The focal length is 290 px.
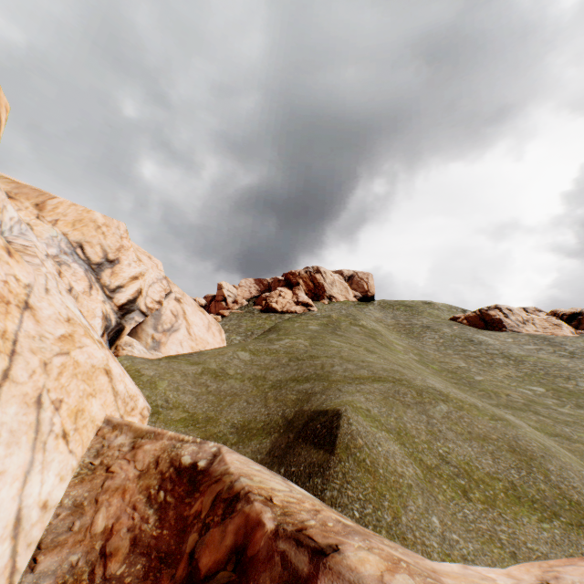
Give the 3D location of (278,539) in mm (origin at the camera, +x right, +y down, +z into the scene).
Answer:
(-148, 2762, 3256)

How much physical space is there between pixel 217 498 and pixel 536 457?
773cm

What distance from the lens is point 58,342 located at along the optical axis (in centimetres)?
641

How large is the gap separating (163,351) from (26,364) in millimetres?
12904

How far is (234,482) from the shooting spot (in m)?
4.66

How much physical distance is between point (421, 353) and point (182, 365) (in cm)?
2228

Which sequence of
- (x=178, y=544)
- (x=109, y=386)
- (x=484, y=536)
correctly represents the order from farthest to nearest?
(x=109, y=386) → (x=484, y=536) → (x=178, y=544)

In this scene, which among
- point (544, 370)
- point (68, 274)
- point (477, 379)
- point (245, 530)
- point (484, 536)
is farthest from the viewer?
point (544, 370)

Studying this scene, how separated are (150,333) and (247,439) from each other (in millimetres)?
11462

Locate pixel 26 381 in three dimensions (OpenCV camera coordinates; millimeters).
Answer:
(-4715, 1593, 5176)

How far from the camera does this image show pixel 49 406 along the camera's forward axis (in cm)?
561

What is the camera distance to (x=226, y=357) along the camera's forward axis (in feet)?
50.2

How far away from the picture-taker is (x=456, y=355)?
29.9 metres

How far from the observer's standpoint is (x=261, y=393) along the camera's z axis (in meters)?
11.5

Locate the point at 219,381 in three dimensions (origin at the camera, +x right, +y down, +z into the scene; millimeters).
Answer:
(-3158, 3913, 12711)

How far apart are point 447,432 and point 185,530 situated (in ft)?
21.9

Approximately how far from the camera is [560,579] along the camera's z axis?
4.00m

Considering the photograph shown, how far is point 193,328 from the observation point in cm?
2127

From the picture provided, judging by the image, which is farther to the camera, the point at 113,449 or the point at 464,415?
the point at 464,415

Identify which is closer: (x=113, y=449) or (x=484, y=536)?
(x=484, y=536)

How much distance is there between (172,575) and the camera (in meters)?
4.10

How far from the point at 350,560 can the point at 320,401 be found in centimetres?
619

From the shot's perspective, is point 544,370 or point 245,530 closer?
point 245,530
